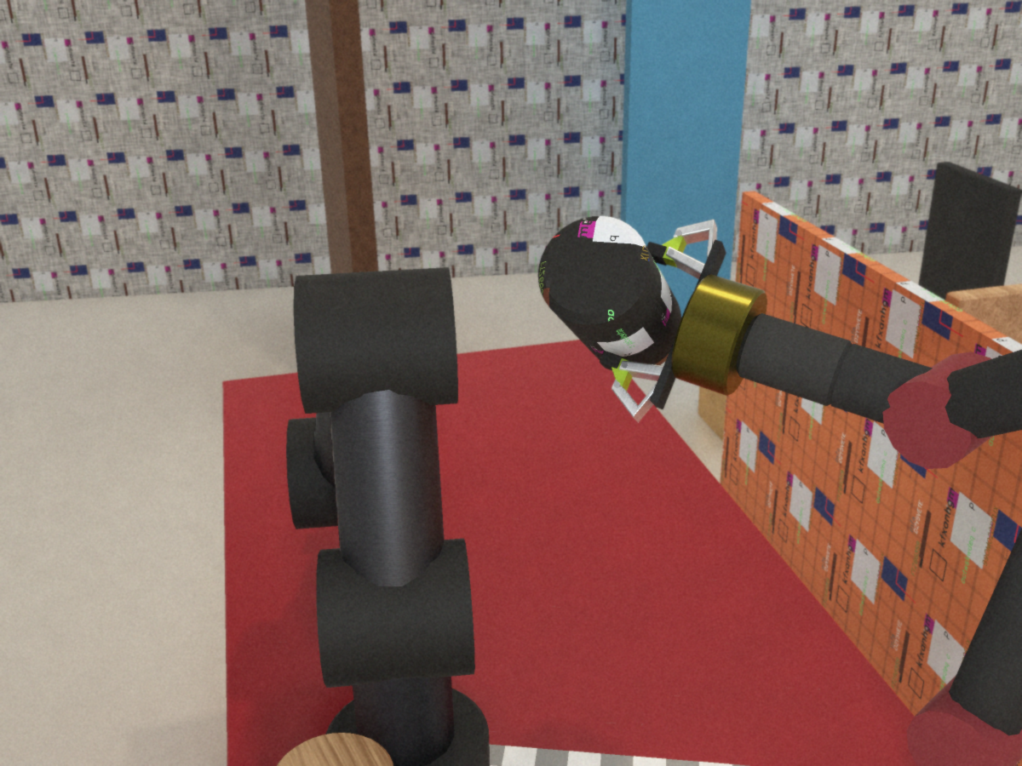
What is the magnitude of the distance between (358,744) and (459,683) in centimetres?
24.8

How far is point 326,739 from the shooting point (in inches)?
27.68

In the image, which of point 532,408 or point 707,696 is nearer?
point 707,696

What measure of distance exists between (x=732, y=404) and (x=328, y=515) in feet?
3.169

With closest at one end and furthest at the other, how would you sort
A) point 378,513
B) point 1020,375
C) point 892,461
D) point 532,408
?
point 1020,375 → point 378,513 → point 892,461 → point 532,408

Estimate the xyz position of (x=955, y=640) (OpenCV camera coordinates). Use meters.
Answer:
(0.506, 0.293, 1.214)

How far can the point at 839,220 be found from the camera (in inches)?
148.53

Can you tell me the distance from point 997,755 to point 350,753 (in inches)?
15.57

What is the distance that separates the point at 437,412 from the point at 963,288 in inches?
88.89

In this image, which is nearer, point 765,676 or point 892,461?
point 765,676

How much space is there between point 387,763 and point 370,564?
13.3cm

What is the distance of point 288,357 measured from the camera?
3105mm

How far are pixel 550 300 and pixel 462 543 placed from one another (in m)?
0.194

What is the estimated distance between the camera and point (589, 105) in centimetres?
349.8

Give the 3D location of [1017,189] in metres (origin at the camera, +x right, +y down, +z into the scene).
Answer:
(1.379, -0.528, 2.903)

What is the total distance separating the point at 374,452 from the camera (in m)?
0.733

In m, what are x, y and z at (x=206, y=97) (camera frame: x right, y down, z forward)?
(-0.957, -0.898, 3.351)

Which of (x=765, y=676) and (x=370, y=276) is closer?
(x=370, y=276)

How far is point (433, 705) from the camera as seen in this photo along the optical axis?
790mm

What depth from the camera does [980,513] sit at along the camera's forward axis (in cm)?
114.0

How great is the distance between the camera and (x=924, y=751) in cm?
66.0

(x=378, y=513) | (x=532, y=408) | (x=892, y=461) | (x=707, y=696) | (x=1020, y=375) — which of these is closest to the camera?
(x=1020, y=375)

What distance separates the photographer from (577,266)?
27.99 inches
